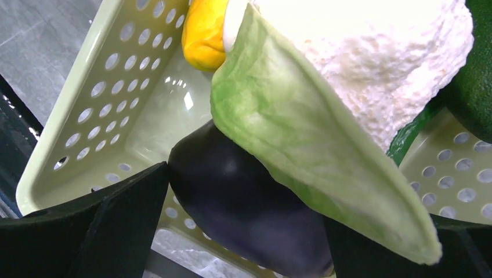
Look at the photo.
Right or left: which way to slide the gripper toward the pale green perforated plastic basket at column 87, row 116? Left
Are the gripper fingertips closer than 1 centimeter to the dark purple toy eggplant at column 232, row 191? No
